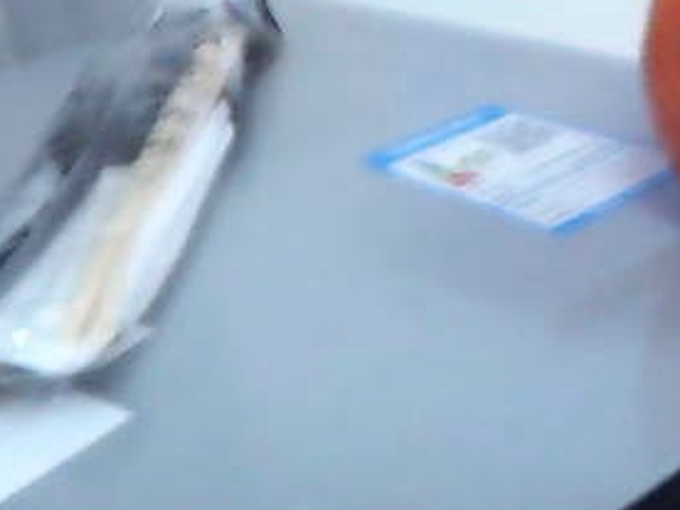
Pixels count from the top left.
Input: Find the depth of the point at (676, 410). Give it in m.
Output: Roughly 0.170 metres from the viewpoint.
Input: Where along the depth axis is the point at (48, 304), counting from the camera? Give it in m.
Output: Somewhere near 0.205 metres.
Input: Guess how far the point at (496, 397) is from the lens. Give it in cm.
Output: 17.8 centimetres or so.
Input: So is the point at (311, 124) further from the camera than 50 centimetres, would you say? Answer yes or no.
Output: no
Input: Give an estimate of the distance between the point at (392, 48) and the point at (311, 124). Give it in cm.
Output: Just about 6.5 centimetres.
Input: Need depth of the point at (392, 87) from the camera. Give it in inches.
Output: Roughly 12.4 inches from the viewpoint.
